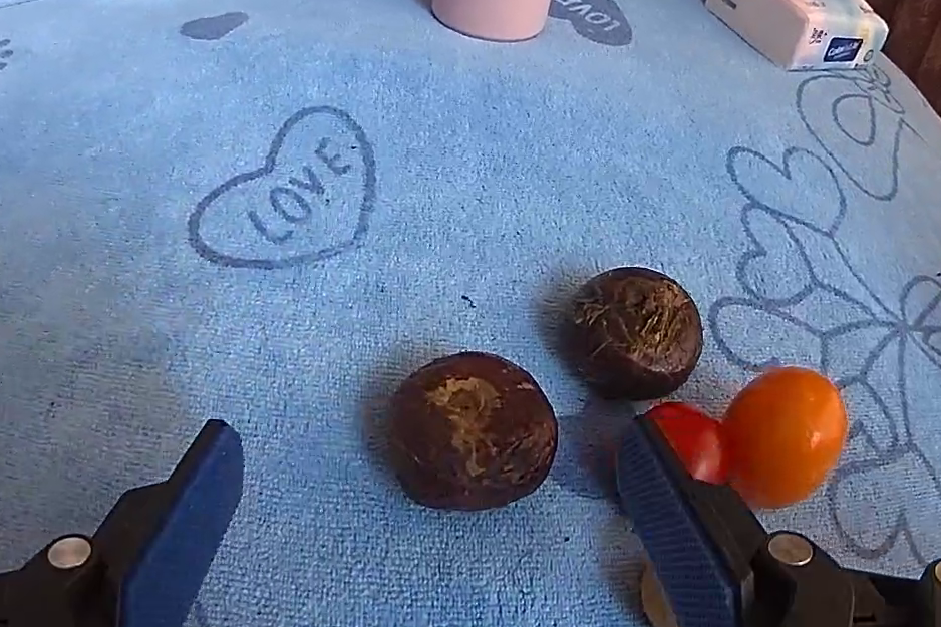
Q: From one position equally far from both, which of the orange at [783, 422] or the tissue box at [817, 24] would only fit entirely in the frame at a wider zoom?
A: the tissue box
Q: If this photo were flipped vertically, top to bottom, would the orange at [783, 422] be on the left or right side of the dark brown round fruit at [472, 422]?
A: right
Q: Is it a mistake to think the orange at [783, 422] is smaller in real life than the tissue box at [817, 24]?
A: no
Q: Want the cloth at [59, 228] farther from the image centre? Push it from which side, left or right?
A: right
